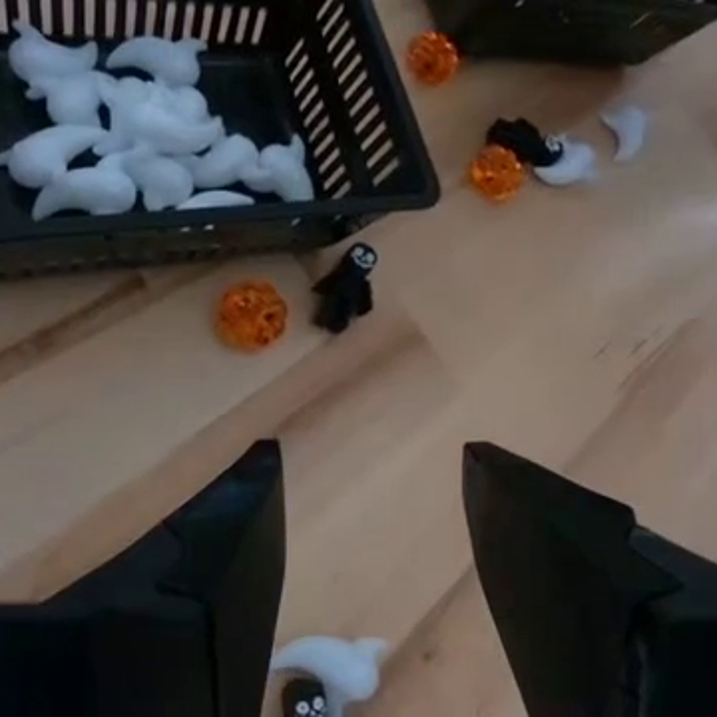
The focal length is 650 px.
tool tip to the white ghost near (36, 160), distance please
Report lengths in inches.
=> ~6.1 in
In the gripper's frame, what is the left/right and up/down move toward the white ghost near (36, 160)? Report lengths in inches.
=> 3.9 in left, 1.8 in up
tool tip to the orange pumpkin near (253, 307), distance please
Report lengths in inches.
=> ~4.6 in
